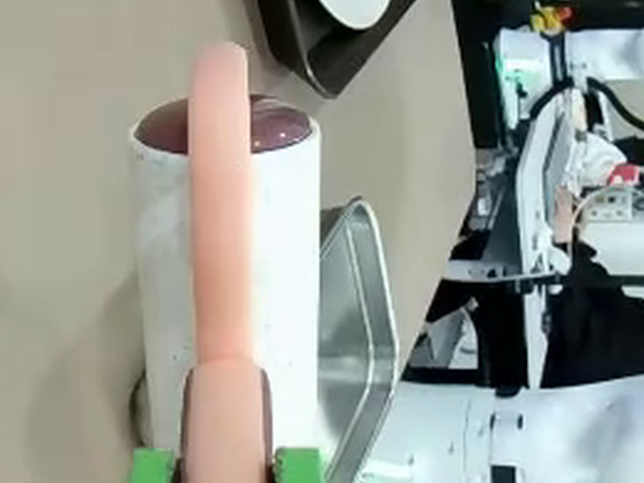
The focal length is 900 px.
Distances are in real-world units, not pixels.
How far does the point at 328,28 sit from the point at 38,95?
0.281 m

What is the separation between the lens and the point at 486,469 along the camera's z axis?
90.6 centimetres

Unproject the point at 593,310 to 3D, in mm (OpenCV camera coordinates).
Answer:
(771, 191, 2472)

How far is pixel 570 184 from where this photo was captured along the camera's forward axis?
2593 millimetres

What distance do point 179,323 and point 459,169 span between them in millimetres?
731

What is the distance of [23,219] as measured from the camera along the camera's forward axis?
0.980ft

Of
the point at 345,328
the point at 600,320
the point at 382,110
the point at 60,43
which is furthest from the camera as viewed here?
the point at 600,320

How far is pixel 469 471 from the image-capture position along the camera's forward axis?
91.5cm

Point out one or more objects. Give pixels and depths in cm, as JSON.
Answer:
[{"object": "lint roller", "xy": [229, 253], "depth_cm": 16.5}]

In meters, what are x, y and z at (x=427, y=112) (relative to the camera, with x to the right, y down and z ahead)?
(0.095, -0.115, 0.798)

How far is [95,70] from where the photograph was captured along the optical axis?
0.340m

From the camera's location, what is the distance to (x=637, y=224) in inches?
181.70

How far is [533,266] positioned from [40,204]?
180.9 centimetres

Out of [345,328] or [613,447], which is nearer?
[345,328]

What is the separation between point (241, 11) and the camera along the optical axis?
1.509 feet

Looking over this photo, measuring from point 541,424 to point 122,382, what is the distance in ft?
2.066

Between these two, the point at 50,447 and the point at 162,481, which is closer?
the point at 162,481

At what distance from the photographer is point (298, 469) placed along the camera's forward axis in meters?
0.140
